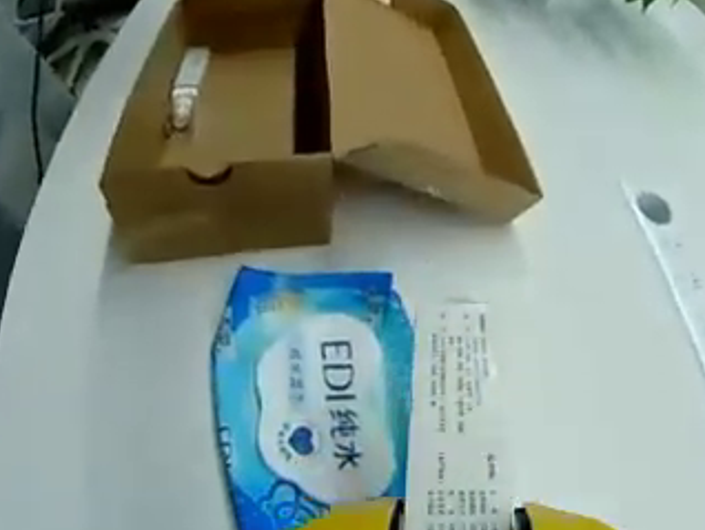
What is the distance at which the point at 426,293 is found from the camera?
328 mm

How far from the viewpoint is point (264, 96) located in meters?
0.439

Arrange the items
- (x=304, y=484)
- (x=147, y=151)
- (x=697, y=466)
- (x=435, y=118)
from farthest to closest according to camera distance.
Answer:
(x=435, y=118) > (x=147, y=151) > (x=697, y=466) > (x=304, y=484)

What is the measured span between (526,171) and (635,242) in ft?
0.428

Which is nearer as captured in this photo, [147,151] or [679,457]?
[679,457]

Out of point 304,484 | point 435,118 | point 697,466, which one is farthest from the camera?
point 435,118

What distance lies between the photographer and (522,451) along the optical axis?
0.873 feet

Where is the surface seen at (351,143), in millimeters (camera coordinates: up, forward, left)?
(77, 293, 3)

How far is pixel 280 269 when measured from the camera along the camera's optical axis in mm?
336

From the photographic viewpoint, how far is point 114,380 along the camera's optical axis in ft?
0.934

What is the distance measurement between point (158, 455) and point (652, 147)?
1.831 ft

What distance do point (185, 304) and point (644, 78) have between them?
2.087ft

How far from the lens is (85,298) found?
12.49 inches

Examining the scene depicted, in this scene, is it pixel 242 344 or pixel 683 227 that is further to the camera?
pixel 683 227

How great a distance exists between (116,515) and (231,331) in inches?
5.63

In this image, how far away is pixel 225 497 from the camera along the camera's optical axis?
24.9 cm

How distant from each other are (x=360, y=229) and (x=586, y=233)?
19.3 centimetres

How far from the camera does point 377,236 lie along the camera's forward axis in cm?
35.4

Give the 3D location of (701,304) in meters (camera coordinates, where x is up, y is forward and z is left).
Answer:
(-0.034, 0.330, -0.304)

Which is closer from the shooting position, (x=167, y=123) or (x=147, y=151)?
(x=147, y=151)

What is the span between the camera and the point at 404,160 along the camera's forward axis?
271mm

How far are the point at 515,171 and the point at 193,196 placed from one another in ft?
0.786

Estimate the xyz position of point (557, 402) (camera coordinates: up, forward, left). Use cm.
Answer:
(-9.4, 28.4, -13.5)
